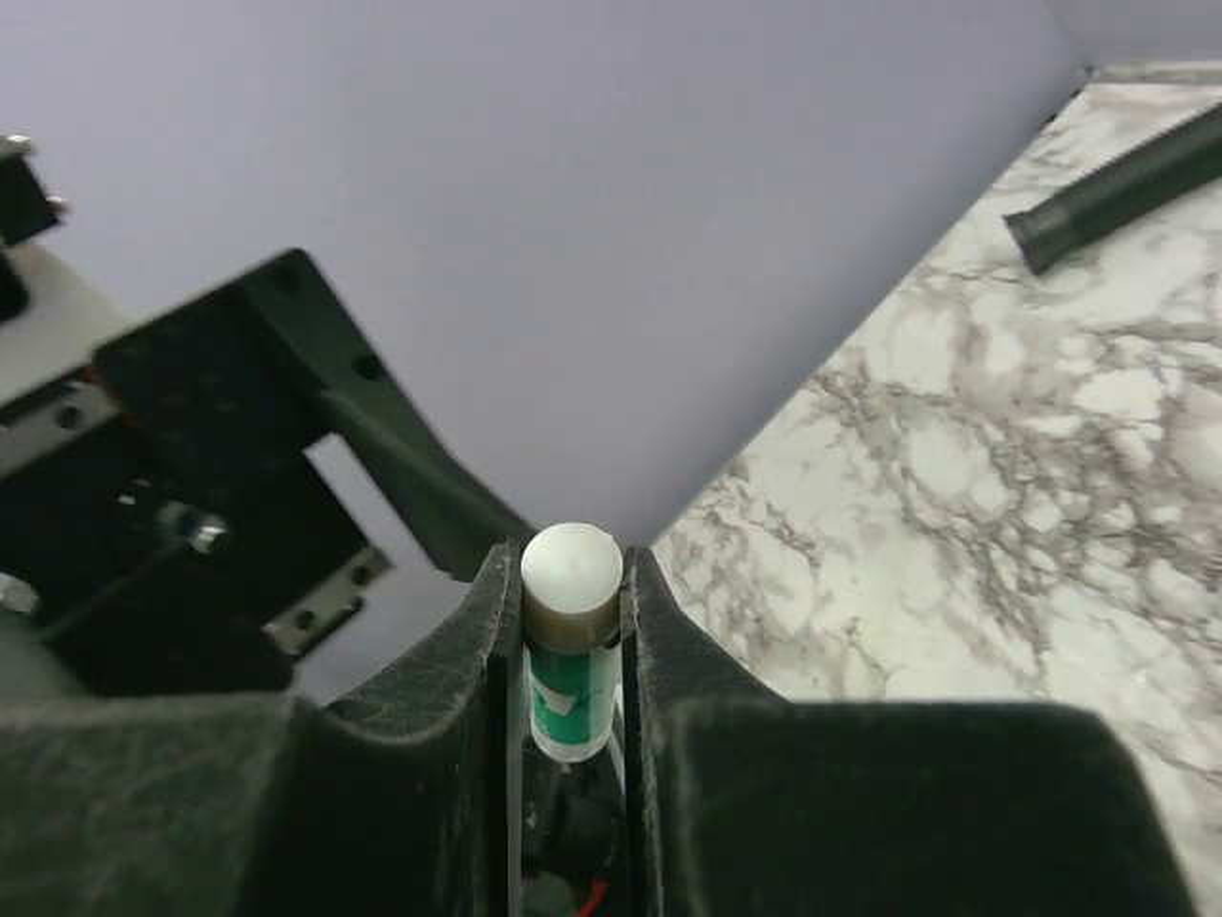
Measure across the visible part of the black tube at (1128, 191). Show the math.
Real size ≈ 4.5 cm
Opposite edges: (1111, 160), (1140, 214)
Size in pixels = √((1140 − 1111)² + (214 − 160)²) = 61 px
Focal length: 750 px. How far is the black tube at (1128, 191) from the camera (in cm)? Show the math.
Distance = focal length × real size / size in pixels = 750 × 4.5 / 61 = 55.3 cm
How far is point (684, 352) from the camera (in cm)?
75.2
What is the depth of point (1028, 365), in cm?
56.2
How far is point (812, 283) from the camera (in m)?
0.753
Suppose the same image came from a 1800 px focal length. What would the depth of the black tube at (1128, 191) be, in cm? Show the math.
Distance = focal length × real size / size in pixels = 1800 × 4.5 / 61 = 132.8 cm
